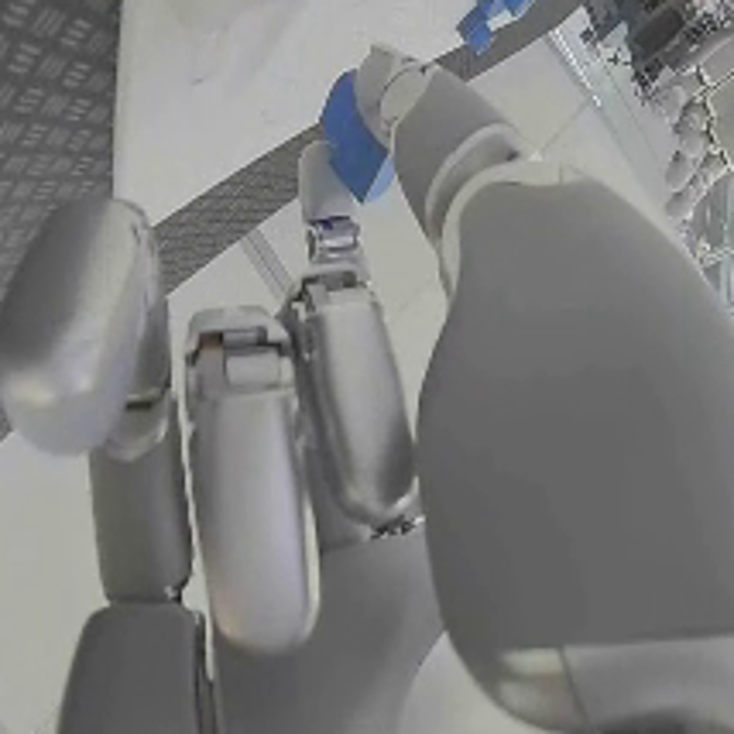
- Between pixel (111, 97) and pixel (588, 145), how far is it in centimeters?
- About 157.8 centimetres.
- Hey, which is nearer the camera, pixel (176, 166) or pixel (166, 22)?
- Pixel (166, 22).
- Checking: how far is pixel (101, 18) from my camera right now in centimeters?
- About 8.4 centimetres.
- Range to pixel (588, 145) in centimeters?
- About 135.6 centimetres.
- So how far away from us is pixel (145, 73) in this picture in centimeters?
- About 10.4 centimetres.
